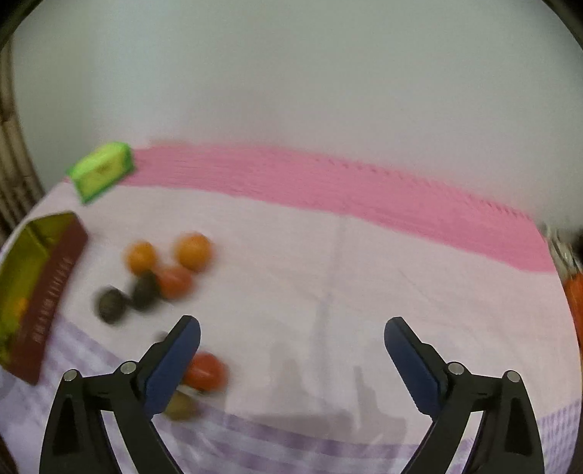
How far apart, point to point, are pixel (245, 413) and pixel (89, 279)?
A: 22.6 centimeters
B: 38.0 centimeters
A

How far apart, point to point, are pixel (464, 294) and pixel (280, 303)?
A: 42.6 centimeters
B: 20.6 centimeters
B

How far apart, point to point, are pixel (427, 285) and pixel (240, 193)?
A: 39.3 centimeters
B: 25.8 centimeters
B

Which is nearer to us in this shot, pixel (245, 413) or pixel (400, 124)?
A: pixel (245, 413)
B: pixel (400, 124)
A

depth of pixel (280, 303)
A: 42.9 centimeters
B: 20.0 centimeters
B

